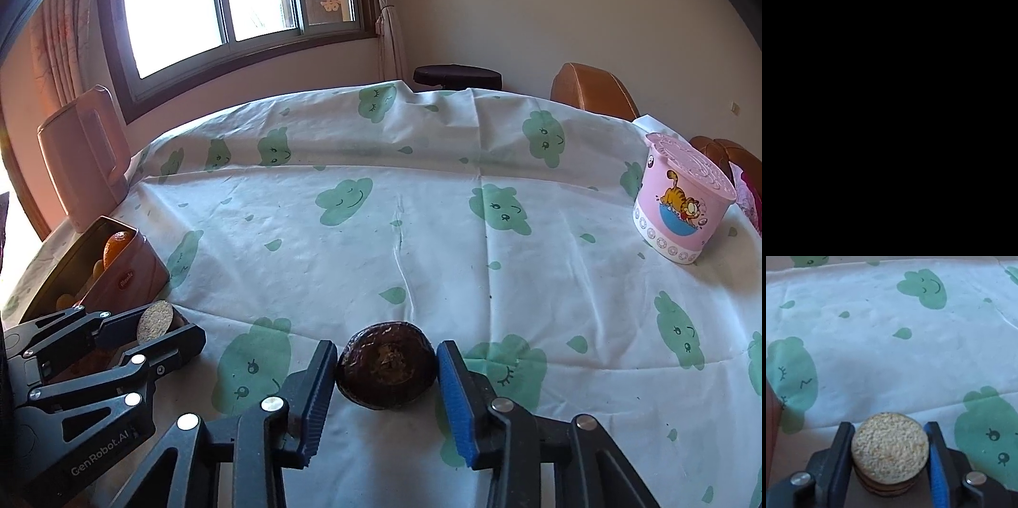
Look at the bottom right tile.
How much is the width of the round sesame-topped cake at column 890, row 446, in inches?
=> Around 1.2 inches across.
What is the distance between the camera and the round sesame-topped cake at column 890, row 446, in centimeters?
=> About 10.1 centimeters from the camera.
